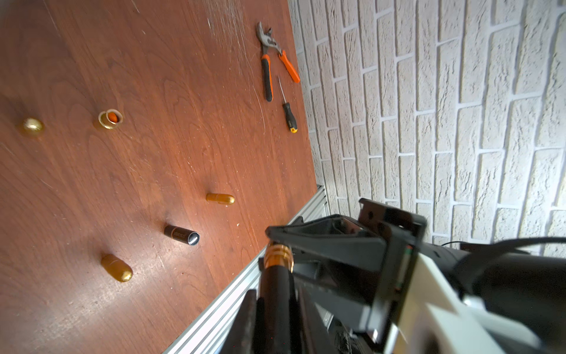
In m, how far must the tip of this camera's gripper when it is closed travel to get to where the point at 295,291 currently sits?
0.012

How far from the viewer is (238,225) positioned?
47.3 cm

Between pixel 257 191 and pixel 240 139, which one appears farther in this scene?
pixel 257 191

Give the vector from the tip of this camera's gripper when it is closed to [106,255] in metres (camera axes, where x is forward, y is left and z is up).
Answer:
(0.185, 0.244, -0.047)

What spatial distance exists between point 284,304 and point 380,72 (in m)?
0.696

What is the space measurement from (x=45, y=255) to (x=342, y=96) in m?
0.756

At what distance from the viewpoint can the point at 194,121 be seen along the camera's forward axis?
1.247ft

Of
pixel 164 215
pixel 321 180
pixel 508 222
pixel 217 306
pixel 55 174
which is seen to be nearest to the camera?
pixel 55 174

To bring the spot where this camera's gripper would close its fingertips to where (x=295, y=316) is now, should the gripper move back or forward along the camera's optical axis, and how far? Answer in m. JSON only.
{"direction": "back", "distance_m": 0.020}

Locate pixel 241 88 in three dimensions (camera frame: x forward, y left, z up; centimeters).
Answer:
(47.2, 8.9, 20.7)

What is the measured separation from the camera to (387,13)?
0.539m

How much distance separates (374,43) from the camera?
22.77 inches

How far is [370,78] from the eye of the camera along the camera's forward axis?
2.017 feet

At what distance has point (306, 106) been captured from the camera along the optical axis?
0.767 metres

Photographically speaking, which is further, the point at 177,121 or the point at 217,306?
the point at 217,306

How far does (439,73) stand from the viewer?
0.521 metres

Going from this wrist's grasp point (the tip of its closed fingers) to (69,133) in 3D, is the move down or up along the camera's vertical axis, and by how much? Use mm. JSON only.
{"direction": "up", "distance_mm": 108}

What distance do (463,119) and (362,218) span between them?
0.569m

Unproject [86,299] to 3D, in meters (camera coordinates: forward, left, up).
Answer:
(0.264, 0.257, -0.147)

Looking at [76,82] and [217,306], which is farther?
[217,306]

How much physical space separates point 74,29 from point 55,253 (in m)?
0.264

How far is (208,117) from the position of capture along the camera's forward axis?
1.332 feet

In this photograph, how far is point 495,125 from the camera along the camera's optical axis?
49.6cm

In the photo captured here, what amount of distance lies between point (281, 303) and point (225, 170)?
1.275ft

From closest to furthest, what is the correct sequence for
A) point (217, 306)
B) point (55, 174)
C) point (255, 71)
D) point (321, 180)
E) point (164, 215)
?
point (55, 174) → point (164, 215) → point (217, 306) → point (255, 71) → point (321, 180)

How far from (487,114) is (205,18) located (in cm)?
69.1

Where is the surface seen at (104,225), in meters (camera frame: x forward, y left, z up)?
(0.278, 0.244, -0.057)
